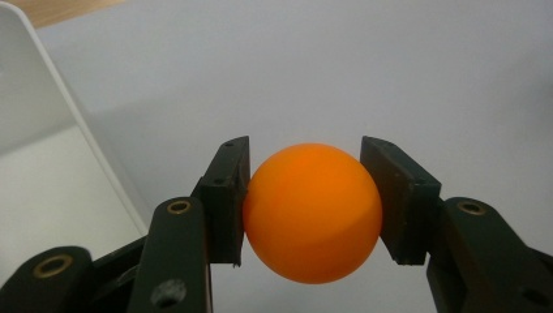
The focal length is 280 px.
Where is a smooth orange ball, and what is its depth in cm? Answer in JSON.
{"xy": [313, 206], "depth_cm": 7.8}
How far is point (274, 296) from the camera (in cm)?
19.3
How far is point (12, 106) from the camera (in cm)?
18.9
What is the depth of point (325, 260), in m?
0.08
